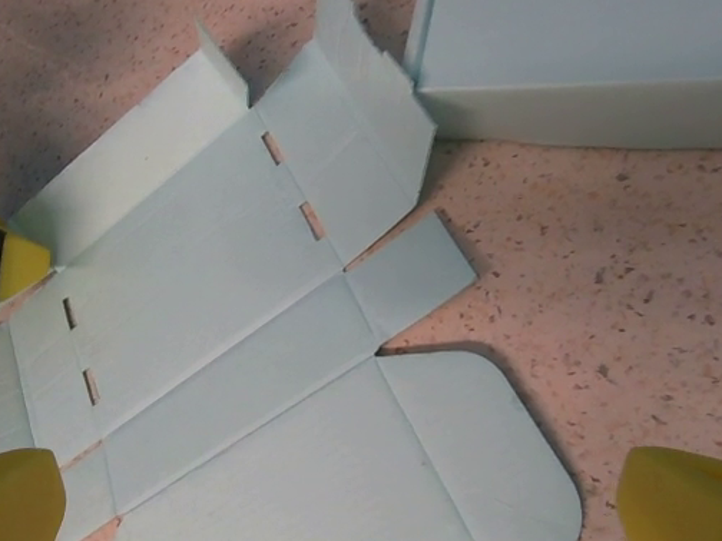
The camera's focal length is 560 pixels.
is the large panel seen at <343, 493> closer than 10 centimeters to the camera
no
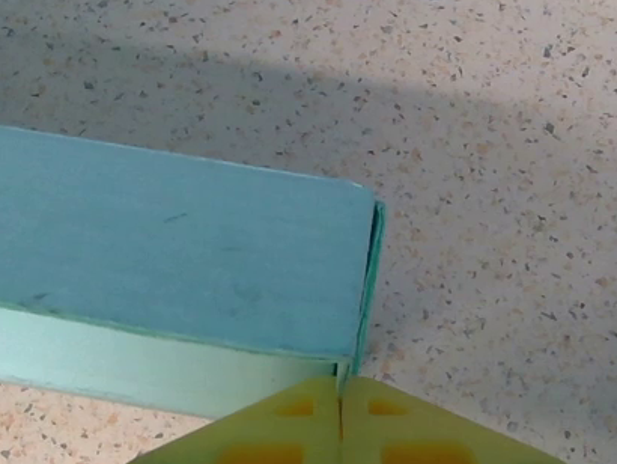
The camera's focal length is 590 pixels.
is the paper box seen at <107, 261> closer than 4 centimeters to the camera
no
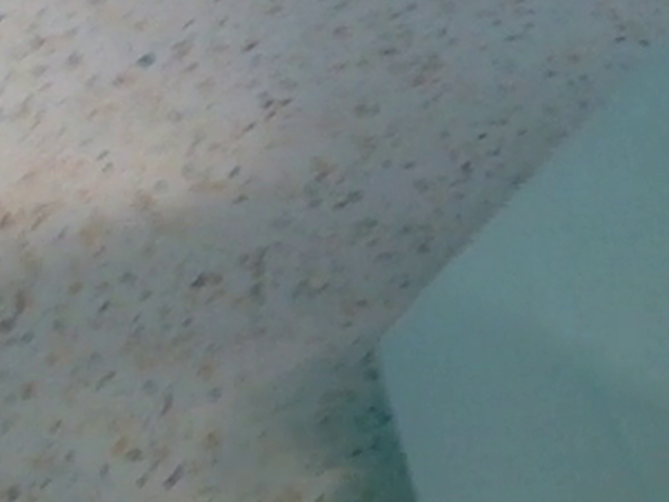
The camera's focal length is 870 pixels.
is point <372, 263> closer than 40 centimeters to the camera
yes
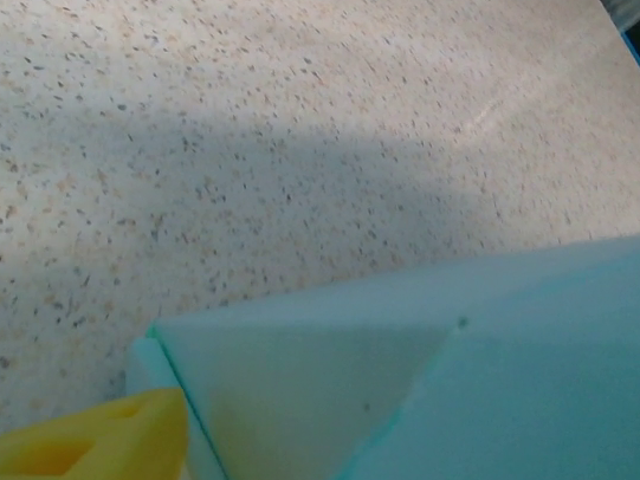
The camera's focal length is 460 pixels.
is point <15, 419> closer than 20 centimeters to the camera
yes
